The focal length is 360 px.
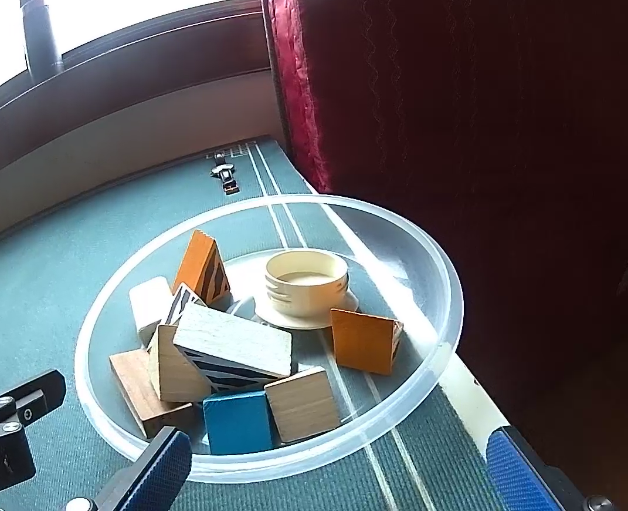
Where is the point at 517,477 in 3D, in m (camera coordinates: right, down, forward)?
(0.056, 0.059, 0.074)

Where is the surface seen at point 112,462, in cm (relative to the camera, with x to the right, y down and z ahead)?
(-11.0, 10.2, 14.7)

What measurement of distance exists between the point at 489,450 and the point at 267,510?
0.315 feet

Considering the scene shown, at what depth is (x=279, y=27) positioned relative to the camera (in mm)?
420

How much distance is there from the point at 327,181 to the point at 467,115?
0.625ft

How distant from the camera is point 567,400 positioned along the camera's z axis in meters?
0.725

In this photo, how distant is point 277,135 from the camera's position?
0.632 meters

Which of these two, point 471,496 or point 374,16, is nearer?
point 471,496

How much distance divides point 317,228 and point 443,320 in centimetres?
15.3

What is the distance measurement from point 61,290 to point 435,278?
0.339 m

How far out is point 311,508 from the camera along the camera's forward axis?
12.4 cm

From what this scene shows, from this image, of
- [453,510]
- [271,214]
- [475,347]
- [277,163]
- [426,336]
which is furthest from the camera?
[475,347]

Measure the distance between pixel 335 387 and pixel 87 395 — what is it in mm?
129

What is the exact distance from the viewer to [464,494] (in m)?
0.119

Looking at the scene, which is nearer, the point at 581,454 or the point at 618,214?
the point at 618,214

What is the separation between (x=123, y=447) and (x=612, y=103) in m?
0.738

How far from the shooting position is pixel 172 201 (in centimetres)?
42.6

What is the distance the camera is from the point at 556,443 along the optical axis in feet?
2.099

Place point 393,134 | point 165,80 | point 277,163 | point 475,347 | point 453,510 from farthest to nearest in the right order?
point 475,347, point 165,80, point 277,163, point 393,134, point 453,510

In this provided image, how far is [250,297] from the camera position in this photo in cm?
24.4

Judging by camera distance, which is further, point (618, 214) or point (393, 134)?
point (618, 214)

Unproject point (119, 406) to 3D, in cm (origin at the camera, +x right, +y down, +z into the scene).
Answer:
(-10.3, 7.3, 15.7)

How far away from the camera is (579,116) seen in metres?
0.420
